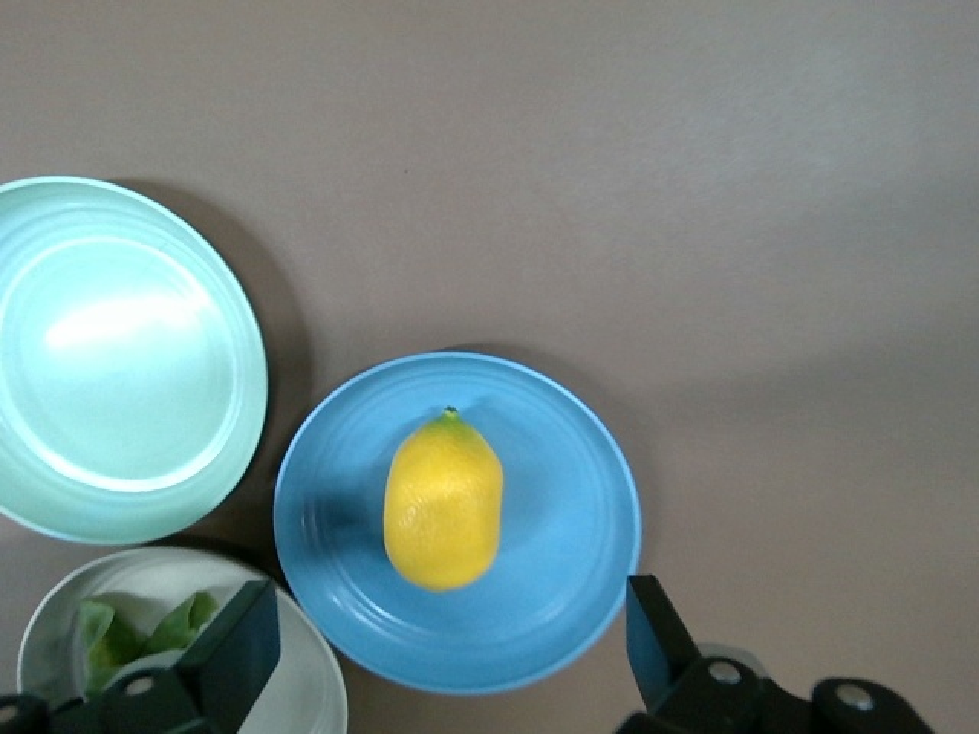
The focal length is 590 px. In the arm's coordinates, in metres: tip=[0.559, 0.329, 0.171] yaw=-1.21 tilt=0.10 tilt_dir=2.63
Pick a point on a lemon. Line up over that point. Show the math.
Lemon: at (444, 496)
Going straight down, the gripper lands at: (489, 439)
Gap right in the image ≈ -0.019 m
Gap up in the image ≈ -0.020 m
Image right, in the arm's axes = (cos(yaw), sin(yaw)) = (cos(-1.21), sin(-1.21)) = (0.353, -0.936)
Image up, in the arm's axes = (-sin(yaw), cos(yaw)) = (0.936, 0.353)
Move = gap right × image right + gap up × image up = -0.019 × (0.353, -0.936) + (-0.020) × (0.936, 0.353) = (-0.025, 0.011) m
Goal = tip + move = (0.559, 0.329) + (-0.025, 0.011) = (0.534, 0.340) m
Length of the move = √((-0.025)² + 0.011²) = 0.027 m
Lined up before moving (within 0.02 m)? 0.027 ≥ 0.02, so no
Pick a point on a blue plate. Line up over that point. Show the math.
Blue plate: at (500, 633)
Going straight down, the gripper lands at: (489, 439)
Gap right in the image ≈ 0.004 m
Gap up in the image ≈ -0.125 m
Image right, in the arm's axes = (cos(yaw), sin(yaw)) = (cos(-1.21), sin(-1.21)) = (0.353, -0.936)
Image up, in the arm's axes = (-sin(yaw), cos(yaw)) = (0.936, 0.353)
Move = gap right × image right + gap up × image up = 0.004 × (0.353, -0.936) + (-0.125) × (0.936, 0.353) = (-0.116, -0.048) m
Goal = tip + move = (0.559, 0.329) + (-0.116, -0.048) = (0.443, 0.281) m
Length of the move = √((-0.116)² + (-0.048)²) = 0.126 m
Lined up before moving (within 0.02 m)? 0.126 ≥ 0.02, so no
